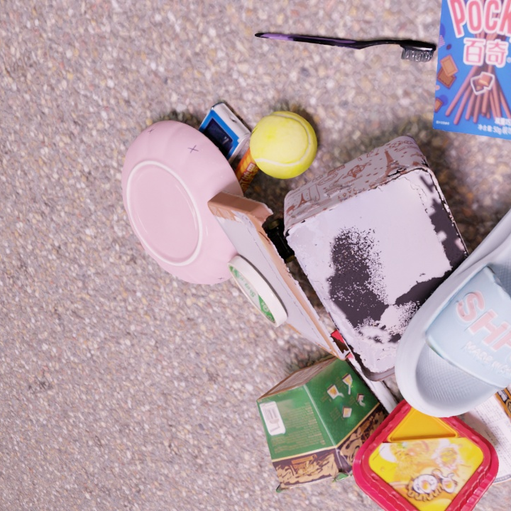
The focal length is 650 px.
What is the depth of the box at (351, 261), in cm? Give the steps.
Endpoints: (417, 144), (298, 330)
Actual span ≈ 20.2 cm
Span in pixels = √((417 − 298)² + (330 − 144)²) = 221 px
Depth = focal length × actual span / span in pixels = 650 × 20.2 / 221 = 59.4 cm
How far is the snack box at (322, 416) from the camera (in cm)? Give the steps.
Endpoints: (266, 438), (388, 410)
Actual span ≈ 13.9 cm
Span in pixels = √((388 − 266)² + (438 − 410)²) = 125 px
Depth = focal length × actual span / span in pixels = 650 × 13.9 / 125 = 72.3 cm
